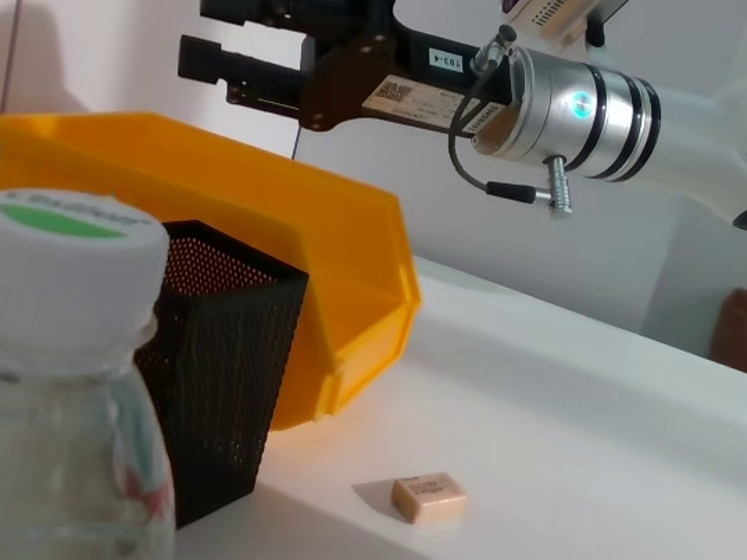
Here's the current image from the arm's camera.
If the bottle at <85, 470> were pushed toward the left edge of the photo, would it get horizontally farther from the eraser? Yes
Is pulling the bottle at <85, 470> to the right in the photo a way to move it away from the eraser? No
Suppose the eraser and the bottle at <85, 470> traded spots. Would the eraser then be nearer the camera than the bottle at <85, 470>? Yes
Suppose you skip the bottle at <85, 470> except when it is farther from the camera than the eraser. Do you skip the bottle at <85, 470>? Yes
